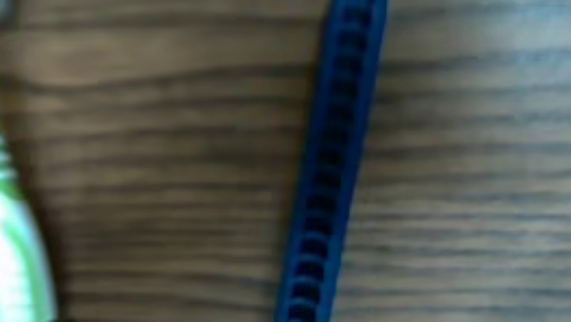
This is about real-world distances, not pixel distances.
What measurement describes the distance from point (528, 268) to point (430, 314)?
22 mm

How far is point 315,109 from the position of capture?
5.24 inches

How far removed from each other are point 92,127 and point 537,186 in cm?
9.0

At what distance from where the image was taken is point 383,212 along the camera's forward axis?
14.1 centimetres

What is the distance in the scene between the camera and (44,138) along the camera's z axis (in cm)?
15.2

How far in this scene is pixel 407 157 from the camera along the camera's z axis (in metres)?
0.138

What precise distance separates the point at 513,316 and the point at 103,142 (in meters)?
0.090

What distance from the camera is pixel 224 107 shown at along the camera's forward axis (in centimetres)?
14.4

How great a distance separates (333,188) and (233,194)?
23mm

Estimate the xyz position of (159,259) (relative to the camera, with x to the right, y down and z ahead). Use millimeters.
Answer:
(-25, 20, 152)

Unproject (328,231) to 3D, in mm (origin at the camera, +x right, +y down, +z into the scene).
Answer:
(9, 13, 137)

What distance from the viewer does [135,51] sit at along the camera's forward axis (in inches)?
5.73

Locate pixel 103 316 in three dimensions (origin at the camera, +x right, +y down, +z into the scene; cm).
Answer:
(-3.7, 3.2, 15.6)

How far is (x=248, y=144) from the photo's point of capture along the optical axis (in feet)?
0.473

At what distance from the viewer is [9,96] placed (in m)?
0.152

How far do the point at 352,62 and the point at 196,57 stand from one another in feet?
0.106

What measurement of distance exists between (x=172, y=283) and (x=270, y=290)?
0.80 inches

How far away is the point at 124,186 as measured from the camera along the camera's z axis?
0.494 feet
